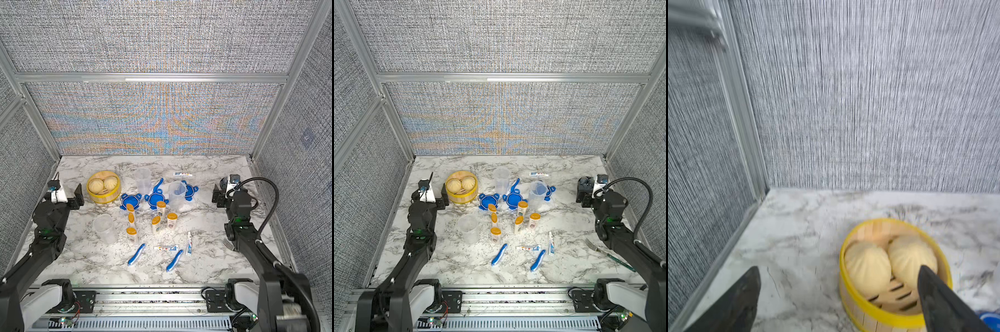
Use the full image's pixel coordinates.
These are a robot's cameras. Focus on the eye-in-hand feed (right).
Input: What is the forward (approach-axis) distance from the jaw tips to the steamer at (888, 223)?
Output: 197mm
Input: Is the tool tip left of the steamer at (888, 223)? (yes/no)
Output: yes
